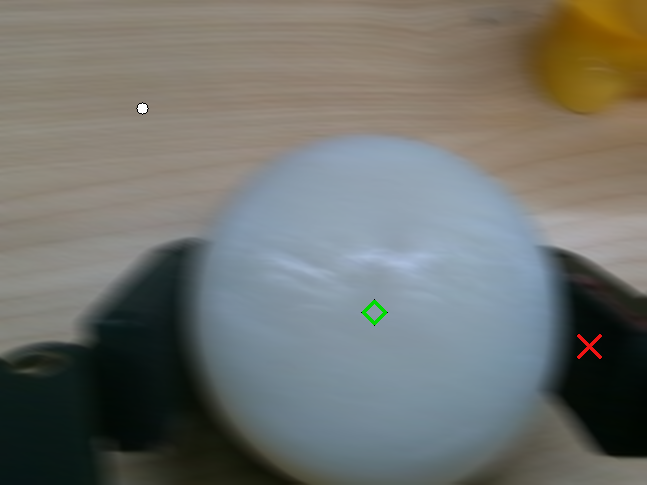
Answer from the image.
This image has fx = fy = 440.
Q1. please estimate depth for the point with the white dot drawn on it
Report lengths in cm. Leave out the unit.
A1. 13

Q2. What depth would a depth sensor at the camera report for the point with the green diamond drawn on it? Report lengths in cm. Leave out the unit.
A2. 7

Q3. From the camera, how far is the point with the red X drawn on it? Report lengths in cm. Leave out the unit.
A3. 7

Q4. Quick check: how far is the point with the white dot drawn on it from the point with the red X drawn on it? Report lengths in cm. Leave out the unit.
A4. 13

